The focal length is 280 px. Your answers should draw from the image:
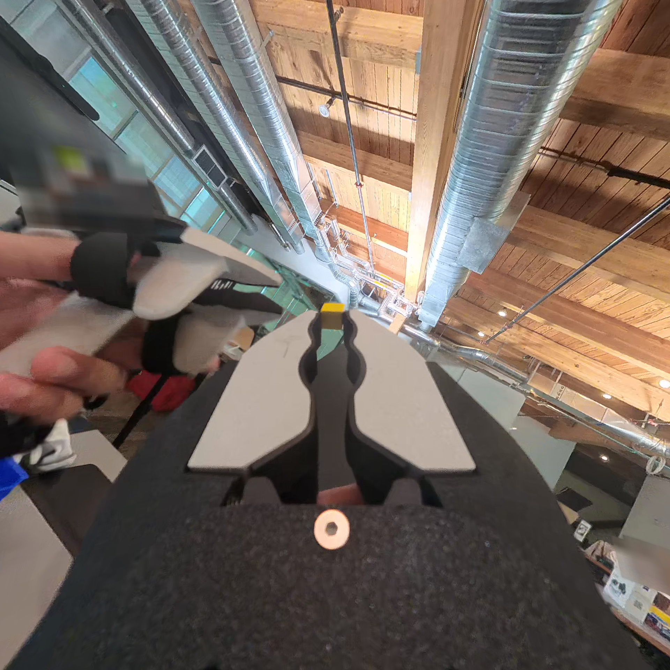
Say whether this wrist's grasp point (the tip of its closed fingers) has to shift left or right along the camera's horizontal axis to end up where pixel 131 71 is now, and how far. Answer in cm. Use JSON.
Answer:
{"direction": "left", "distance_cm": 243.2}

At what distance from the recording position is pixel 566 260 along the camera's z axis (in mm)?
2632

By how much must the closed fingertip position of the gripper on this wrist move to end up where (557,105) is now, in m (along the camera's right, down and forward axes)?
(1.057, -1.078, 1.190)

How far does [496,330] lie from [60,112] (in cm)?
608.9

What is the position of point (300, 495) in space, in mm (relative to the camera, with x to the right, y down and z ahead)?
(-45, 208, 364)

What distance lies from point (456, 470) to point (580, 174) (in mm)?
3250

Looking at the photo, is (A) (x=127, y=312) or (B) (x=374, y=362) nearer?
(B) (x=374, y=362)

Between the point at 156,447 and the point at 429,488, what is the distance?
63mm

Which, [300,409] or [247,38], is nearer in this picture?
[300,409]

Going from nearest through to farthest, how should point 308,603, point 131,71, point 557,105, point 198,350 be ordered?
point 308,603 < point 198,350 < point 557,105 < point 131,71

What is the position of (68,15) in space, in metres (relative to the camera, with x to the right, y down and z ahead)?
(-2.754, -3.303, 2.906)

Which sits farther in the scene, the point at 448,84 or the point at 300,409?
the point at 448,84

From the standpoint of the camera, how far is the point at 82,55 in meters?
3.344

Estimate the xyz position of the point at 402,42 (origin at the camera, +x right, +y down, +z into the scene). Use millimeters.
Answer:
(463, -2008, 1929)

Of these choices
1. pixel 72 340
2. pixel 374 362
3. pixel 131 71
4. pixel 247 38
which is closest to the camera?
pixel 374 362

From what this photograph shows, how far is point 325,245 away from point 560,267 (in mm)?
3328

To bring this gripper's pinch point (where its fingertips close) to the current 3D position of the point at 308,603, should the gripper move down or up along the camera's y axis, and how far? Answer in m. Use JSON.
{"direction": "down", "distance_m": 0.049}

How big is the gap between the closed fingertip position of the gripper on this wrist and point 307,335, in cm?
3.9

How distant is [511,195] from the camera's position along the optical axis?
1.897m

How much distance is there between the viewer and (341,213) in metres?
4.663

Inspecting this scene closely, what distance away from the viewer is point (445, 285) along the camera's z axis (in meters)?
3.294

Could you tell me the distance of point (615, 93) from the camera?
1.538m

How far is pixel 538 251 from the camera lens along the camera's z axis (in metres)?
2.719

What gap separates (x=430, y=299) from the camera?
386.5 centimetres

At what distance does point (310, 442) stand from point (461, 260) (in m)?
2.927

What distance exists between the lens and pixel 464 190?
77.05 inches

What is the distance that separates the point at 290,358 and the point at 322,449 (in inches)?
13.91
